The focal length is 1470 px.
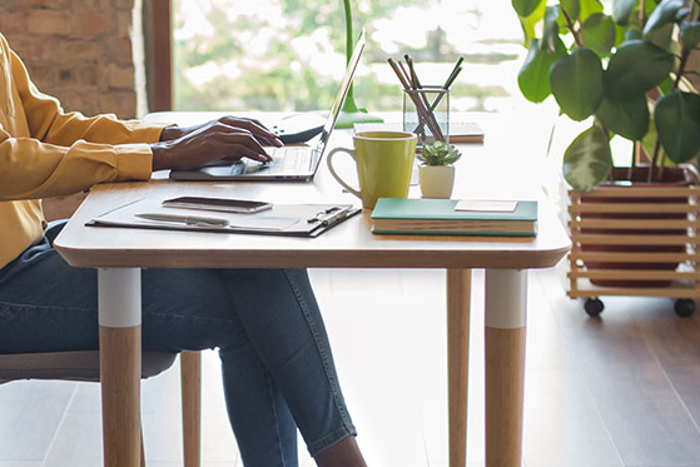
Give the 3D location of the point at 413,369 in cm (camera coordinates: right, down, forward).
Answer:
(15, 32, 346)

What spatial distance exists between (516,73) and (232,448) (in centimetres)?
160

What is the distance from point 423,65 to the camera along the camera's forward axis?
4353 mm

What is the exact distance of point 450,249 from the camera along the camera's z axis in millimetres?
1827

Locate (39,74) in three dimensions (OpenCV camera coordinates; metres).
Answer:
(-0.88, -0.45, 4.23)

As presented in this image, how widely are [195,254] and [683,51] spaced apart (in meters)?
2.25

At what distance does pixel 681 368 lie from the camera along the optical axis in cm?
343

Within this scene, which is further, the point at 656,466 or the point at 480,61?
the point at 480,61

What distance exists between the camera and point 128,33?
13.7ft

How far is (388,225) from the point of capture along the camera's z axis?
6.22ft

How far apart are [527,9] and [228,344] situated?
1.73m

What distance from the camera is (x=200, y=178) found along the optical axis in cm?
219

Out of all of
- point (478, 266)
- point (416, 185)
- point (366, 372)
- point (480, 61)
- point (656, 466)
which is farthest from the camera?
point (480, 61)

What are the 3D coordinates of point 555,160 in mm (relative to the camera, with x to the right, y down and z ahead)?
(618, -218, 4409)

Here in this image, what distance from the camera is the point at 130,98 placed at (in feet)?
13.8

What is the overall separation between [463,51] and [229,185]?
2.33 meters

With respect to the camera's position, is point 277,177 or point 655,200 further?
point 655,200

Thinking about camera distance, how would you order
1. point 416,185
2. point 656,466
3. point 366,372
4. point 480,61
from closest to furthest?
point 416,185 < point 656,466 < point 366,372 < point 480,61

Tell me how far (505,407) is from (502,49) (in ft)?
8.32

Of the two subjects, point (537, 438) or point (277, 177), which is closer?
point (277, 177)

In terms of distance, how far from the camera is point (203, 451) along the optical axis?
118 inches

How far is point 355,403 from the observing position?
325cm

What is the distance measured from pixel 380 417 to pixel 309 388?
1044 mm
